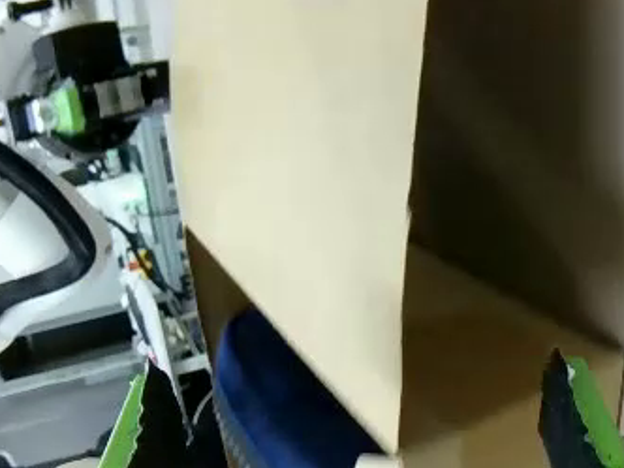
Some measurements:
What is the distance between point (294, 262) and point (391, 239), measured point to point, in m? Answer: ~0.067 m
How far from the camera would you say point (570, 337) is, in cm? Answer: It's roughly 22.3 cm from the lens.
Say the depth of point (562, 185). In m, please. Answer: It's 0.218 m away.
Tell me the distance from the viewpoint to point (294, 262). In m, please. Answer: The camera is 0.228 m from point (294, 262).
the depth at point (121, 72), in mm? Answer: About 441 mm from the camera.
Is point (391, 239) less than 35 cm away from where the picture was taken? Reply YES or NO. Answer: YES
